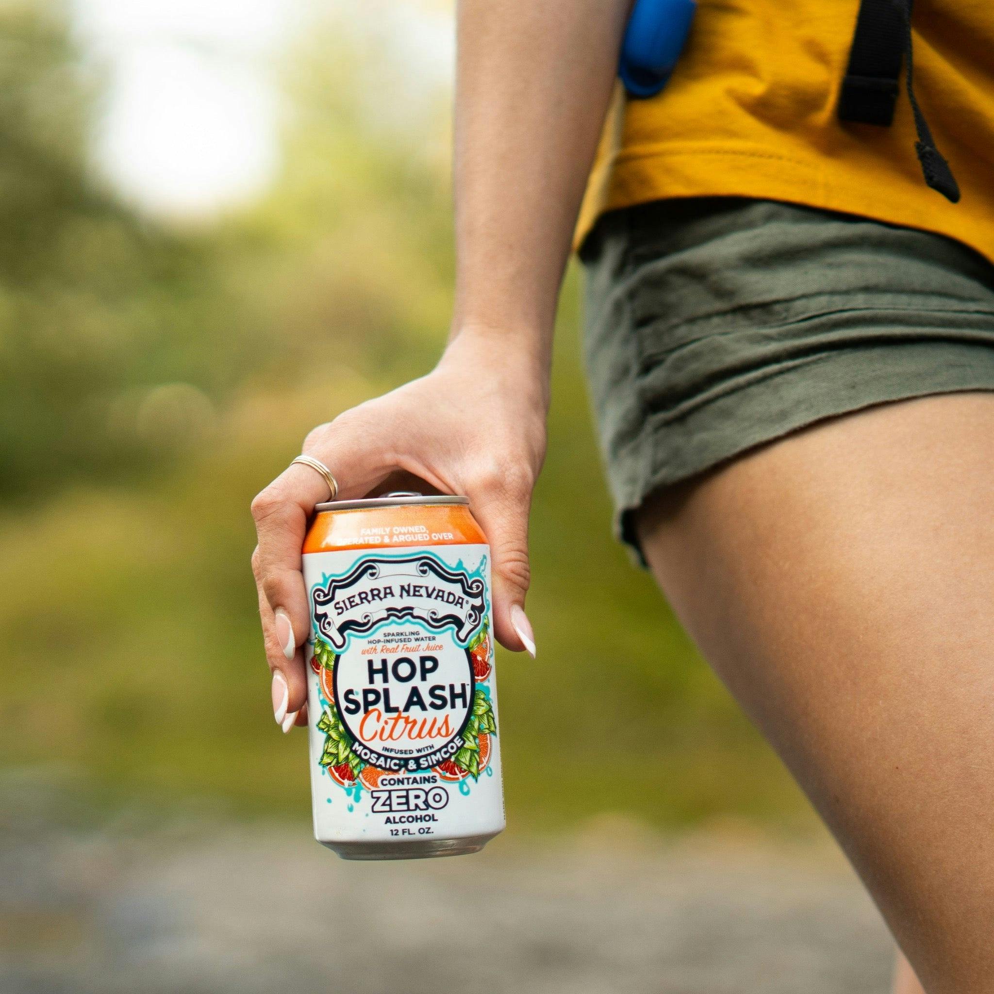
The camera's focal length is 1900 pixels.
the aluminum can located at [402, 679] grip opening: 6.2 centimetres
bigger one among the aluminum can located at [402, 679] and the silver can lid located at [391, 500]: the aluminum can
